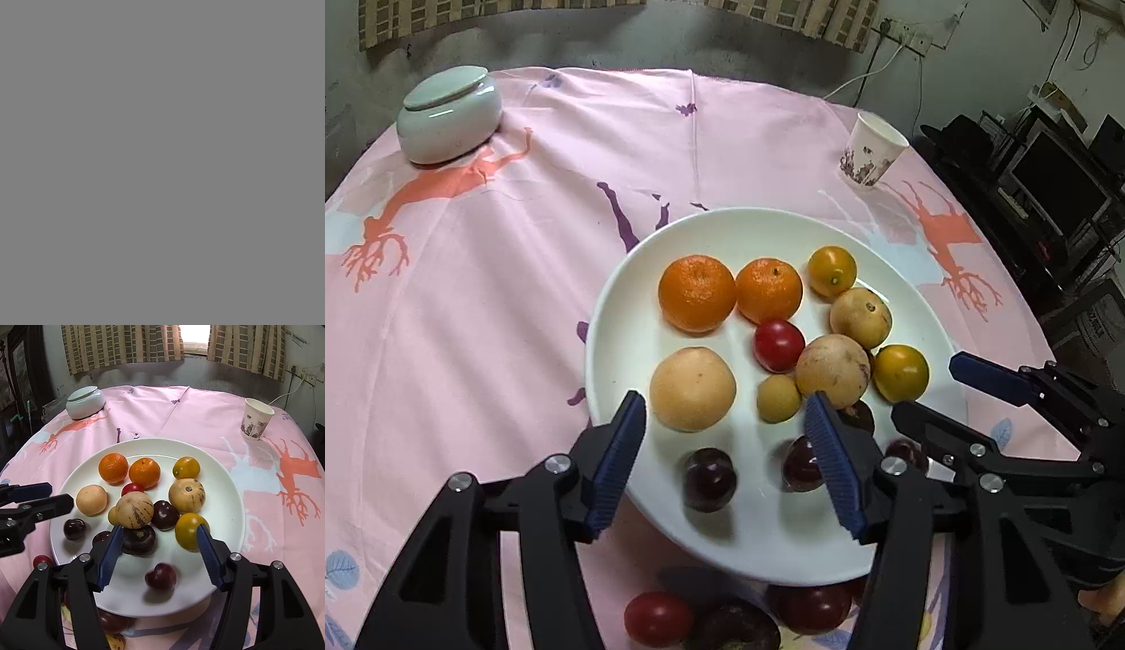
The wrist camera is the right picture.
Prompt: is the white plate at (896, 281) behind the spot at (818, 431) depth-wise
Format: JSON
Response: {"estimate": true}

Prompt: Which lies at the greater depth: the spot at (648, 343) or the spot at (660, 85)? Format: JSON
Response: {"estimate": "spot at (660, 85)"}

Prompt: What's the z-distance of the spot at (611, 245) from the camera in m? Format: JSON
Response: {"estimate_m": 0.254}

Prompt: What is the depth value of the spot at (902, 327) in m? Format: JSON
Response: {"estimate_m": 0.259}

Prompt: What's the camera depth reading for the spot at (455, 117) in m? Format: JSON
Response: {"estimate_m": 0.232}

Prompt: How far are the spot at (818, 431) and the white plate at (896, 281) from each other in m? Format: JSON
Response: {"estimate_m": 0.209}

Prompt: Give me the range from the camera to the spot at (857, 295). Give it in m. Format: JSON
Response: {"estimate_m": 0.232}

